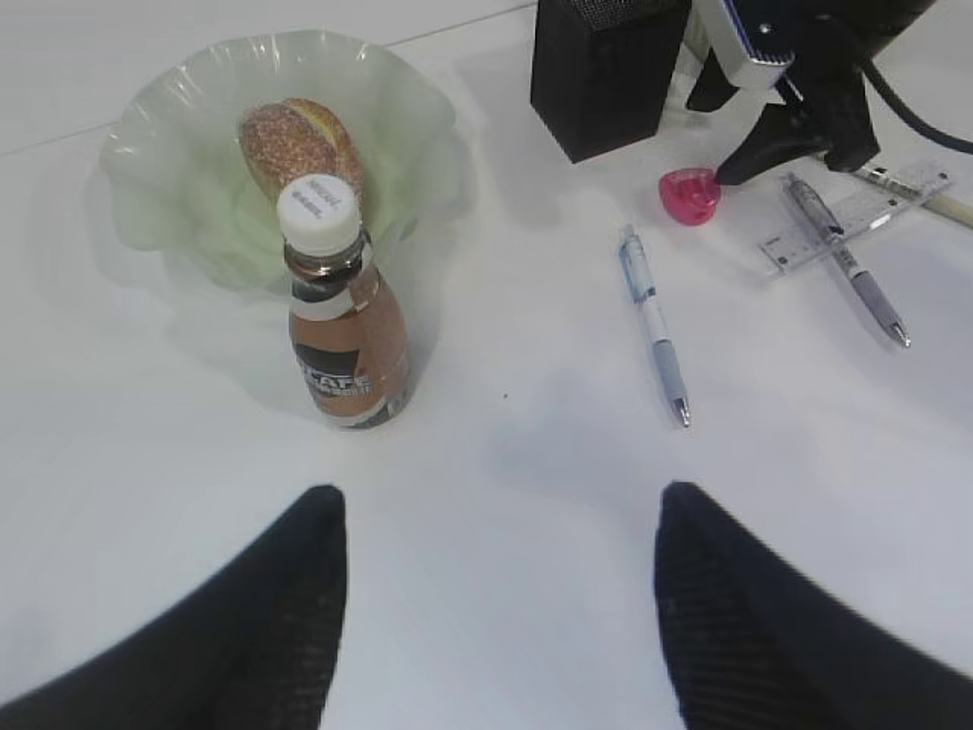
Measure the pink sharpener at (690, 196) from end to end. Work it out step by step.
Physical size ≈ 3.8 cm
Endpoints: (662, 196), (719, 196)
Apparent size = 719 - 662 = 57 px
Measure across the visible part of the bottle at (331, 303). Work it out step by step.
Physical size ≈ 4.6 cm
Endpoints: (291, 317), (386, 285)
Apparent size = √((386 - 291)² + (317 - 285)²) = 100 px
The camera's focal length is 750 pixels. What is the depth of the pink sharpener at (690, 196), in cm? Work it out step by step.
Distance = focal length · physical size / apparent size = 750 · 3.8 / 57 = 50.0 cm
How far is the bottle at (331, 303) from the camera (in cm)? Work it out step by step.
Distance = focal length · physical size / apparent size = 750 · 4.6 / 100 = 34.5 cm
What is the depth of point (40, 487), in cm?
40.7
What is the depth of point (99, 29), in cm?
60.5
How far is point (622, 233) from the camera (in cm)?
50.9
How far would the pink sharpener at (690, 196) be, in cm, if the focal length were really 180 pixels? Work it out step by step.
Distance = focal length · physical size / apparent size = 180 · 3.8 / 57 = 12.0 cm
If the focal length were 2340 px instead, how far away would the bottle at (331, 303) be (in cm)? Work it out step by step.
Distance = focal length · physical size / apparent size = 2340 · 4.6 / 100 = 107.6 cm
